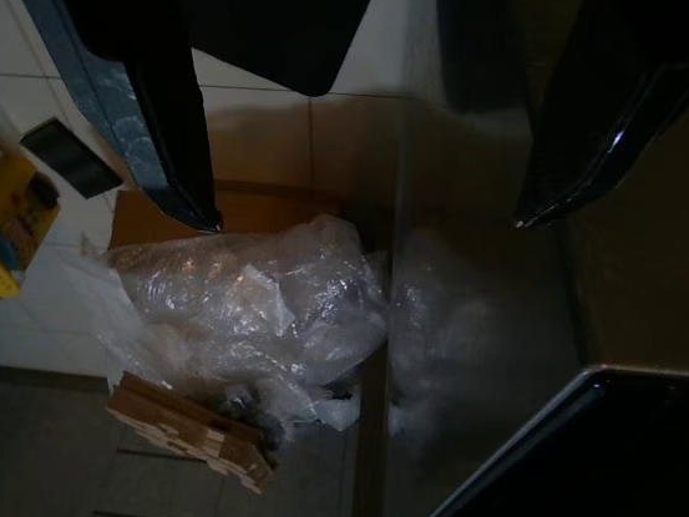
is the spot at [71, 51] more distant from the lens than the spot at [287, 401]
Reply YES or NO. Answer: NO
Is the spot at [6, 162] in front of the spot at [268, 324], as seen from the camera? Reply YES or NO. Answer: NO
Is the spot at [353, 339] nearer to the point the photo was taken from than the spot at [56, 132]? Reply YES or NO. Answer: YES
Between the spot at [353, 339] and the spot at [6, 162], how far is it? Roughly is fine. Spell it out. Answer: nine hundred twenty-four millimetres
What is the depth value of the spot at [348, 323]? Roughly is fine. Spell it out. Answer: nine hundred seventy millimetres
